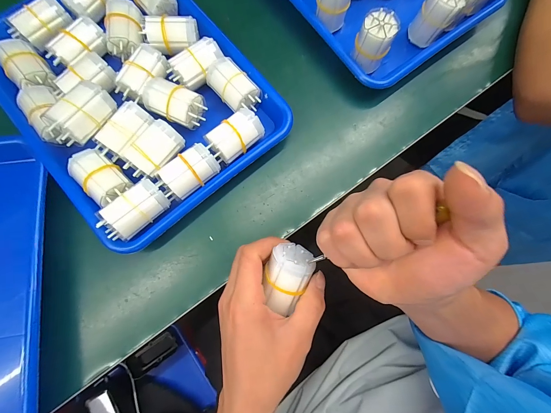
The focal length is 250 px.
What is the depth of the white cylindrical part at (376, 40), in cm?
29.6
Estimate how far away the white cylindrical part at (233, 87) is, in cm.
29.9
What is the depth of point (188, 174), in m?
0.255
